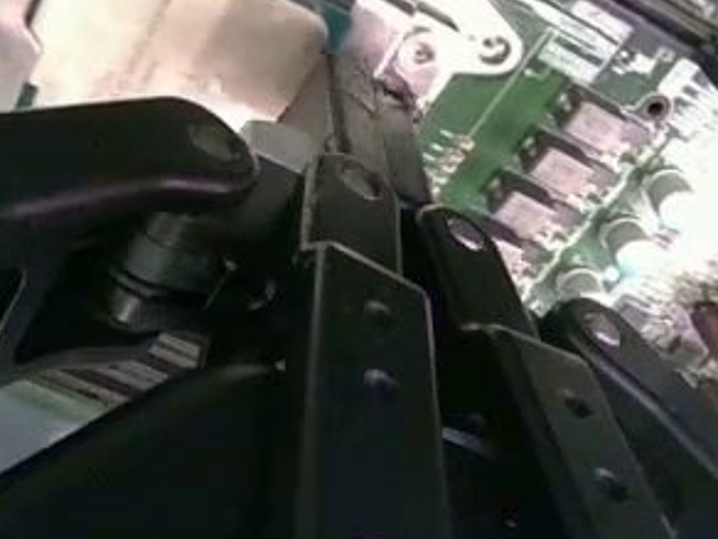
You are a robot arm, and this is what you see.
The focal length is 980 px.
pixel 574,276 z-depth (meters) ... 0.198
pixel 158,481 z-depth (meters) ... 0.073
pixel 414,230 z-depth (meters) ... 0.125
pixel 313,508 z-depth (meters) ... 0.069
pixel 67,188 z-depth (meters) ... 0.090
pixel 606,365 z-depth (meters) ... 0.115
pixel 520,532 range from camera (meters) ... 0.087
